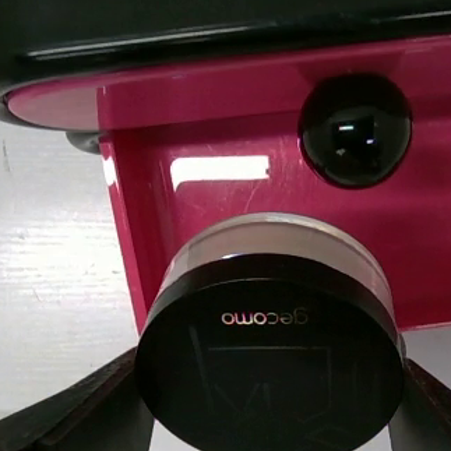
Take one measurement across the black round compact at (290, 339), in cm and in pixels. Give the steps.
Physical span ≈ 5.6 cm
Edge pixels: (141, 339), (400, 339)
Span in the image = 400 - 141 = 259 px
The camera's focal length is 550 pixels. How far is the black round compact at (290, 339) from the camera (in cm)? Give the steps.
Distance = focal length × physical span / span in the image = 550 × 5.6 / 259 = 11.9 cm
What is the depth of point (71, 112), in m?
0.147
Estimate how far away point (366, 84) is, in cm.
13.6
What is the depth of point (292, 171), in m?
0.224
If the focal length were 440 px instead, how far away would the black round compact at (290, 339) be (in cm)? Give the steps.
Distance = focal length × physical span / span in the image = 440 × 5.6 / 259 = 9.5 cm
